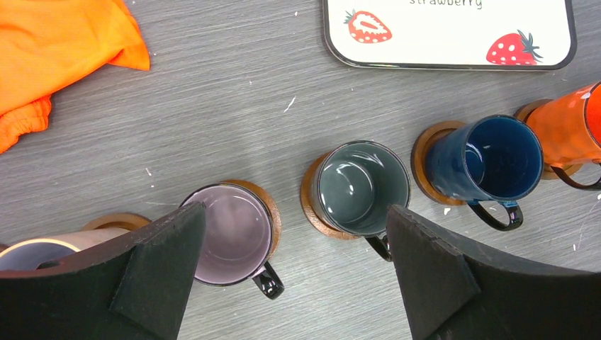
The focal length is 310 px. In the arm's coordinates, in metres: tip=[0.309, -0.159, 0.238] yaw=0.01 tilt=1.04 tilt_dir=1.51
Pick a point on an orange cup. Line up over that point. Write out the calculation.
Orange cup: pixel (564, 120)
Spot straight below the gripper: (276, 217)
Gap right in the picture ≈ 0.323 m
Gap up in the picture ≈ 0.107 m
Picture right, in the arm's axes = (cos(yaw), sin(yaw)) = (cos(0.01), sin(0.01)) = (1.000, 0.010)
Picture up, in the arm's axes = (-sin(yaw), cos(yaw)) = (-0.010, 1.000)
Move = gap right × picture right + gap up × picture up = 0.323 × (1.000, 0.010) + 0.107 × (-0.010, 1.000) = (0.322, 0.110) m
Goal = tip + move = (0.309, -0.159) + (0.322, 0.110) = (0.631, -0.049) m
Distance to move = √(0.322² + 0.110²) = 0.340 m
Lined up before the move (within 0.02 m)? 0.340 ≥ 0.02, so no
